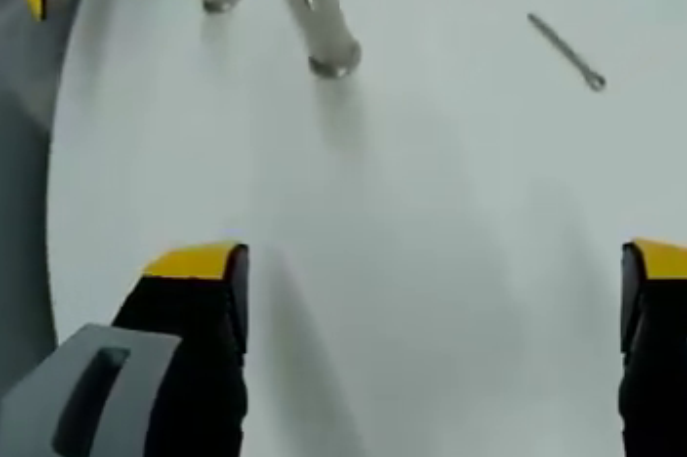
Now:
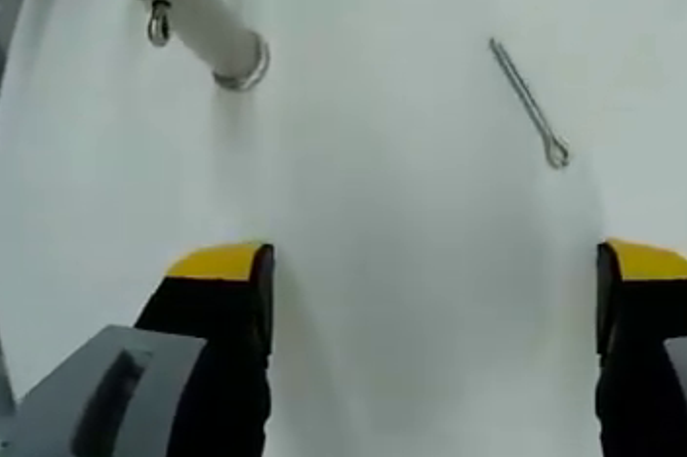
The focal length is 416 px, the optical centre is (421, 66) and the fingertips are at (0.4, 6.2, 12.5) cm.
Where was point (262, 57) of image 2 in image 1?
[356, 49]
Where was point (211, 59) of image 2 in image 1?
[311, 47]
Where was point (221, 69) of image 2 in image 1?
[320, 56]
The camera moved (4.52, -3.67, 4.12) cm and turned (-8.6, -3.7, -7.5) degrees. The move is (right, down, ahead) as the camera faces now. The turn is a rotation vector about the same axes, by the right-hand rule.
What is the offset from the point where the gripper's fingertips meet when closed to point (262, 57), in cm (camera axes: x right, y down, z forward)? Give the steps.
In image 1: (356, 49)
Lens distortion: small
Corrected for the turn = (356, 49) rotated by (8.6, 3.7, 7.5) degrees = (389, -21)
Shift in x = 389 - 262 = 127 px
Pixels from centre = 389 - 421 = -32 px
Depth = (focal length * move right - pixels from centre * move ahead) / shift = (416 * 4.52 - (-32) * 4.12) / 127 = (1880.32 - (-131.84)) / 127 = 2012.16 / 127 = 15.8 cm
Right of the camera ~ -6.4 cm
Down from the camera ~ -0.3 cm
From the fingertips = (right, down, depth) - fingertips = (-6.4, -0.3, 15.8) - (0.4, 6.2, 12.5) = (-6.8, -6.5, 3.3) cm
If I closed now, would that point be between the fingertips? no
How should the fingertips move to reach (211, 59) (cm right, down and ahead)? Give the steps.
In image 1: (311, 47)
Lens distortion: too large to triangulate
Estimated depth ~ 13.1 cm
Right of the camera ~ -7.3 cm
Down from the camera ~ -0.2 cm
From the fingertips = (right, down, depth) - fingertips = (-7.3, -0.2, 13.1) - (0.4, 6.2, 12.5) = (-7.7, -6.4, 0.6) cm
If I closed now, would that point be between the fingertips? no
